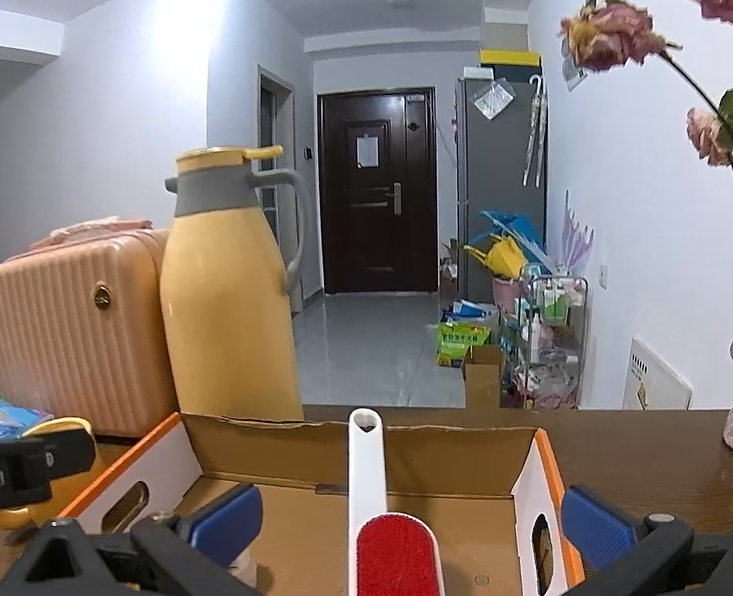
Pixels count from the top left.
Depth-wise, of point (327, 354) and point (59, 582), the nearer is point (59, 582).
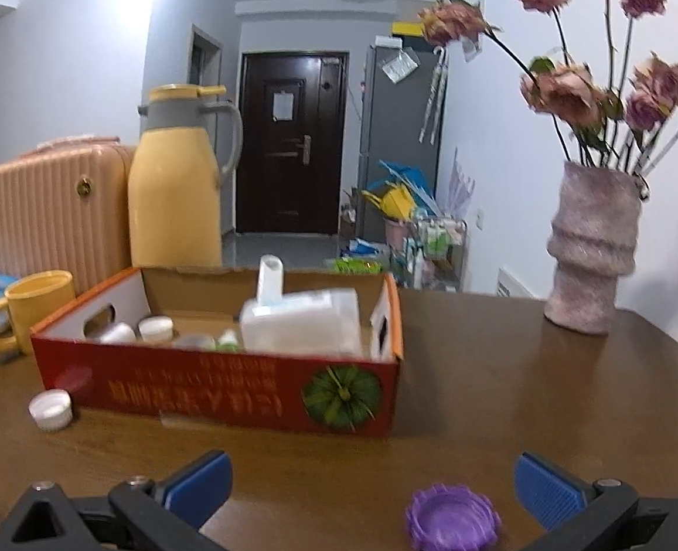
Depth-wise, of point (348, 18) and point (656, 305), the nearer is point (656, 305).
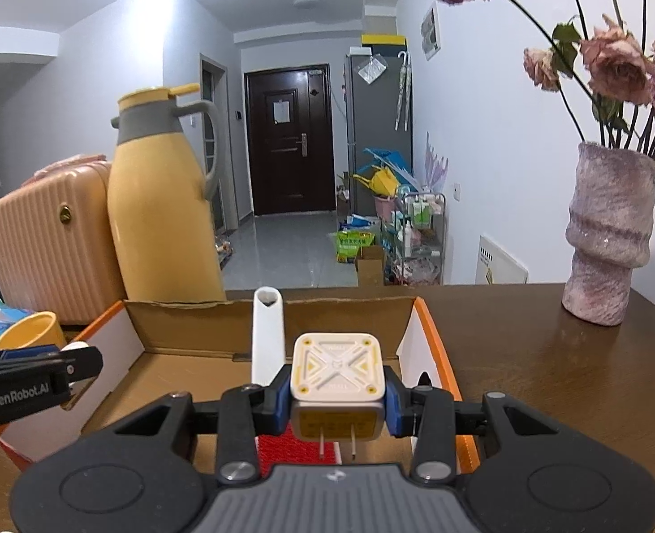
Depth-wise, of point (546, 51) and point (473, 141), the nearer is point (546, 51).
